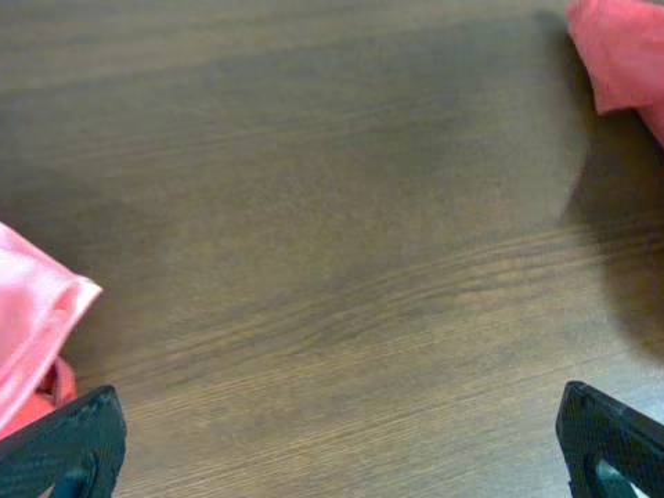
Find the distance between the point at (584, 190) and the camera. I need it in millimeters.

389 mm

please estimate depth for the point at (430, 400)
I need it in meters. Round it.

0.31 m

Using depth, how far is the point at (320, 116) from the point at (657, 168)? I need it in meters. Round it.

0.31 m

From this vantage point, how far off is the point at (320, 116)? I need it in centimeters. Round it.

40 cm

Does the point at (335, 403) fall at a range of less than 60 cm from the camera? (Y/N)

Y

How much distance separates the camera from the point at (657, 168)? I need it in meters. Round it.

0.40 m

